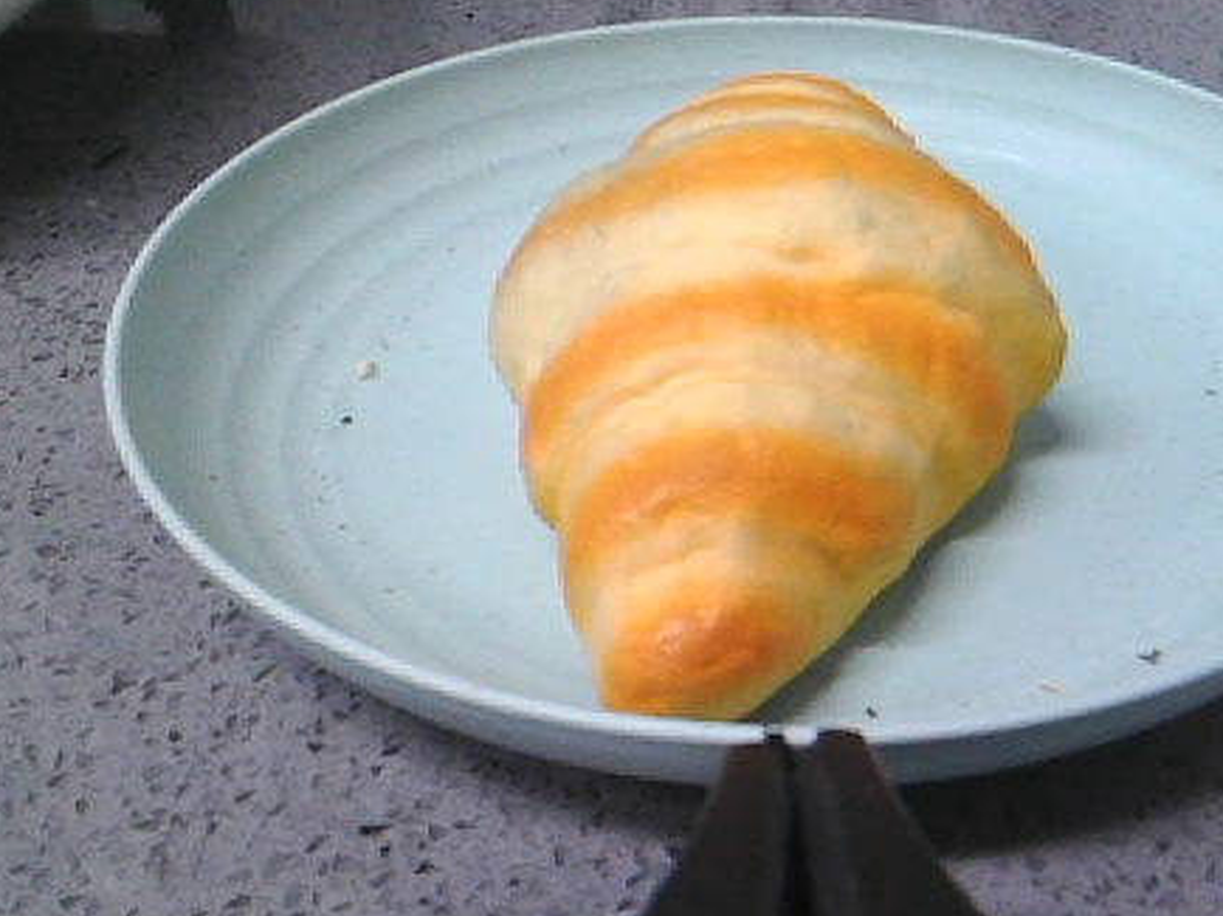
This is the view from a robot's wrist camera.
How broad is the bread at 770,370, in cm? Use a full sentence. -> Measured across, the bread at 770,370 comes to 7.6 centimetres.
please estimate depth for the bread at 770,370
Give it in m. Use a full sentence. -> The bread at 770,370 has a depth from the camera of 0.175 metres.
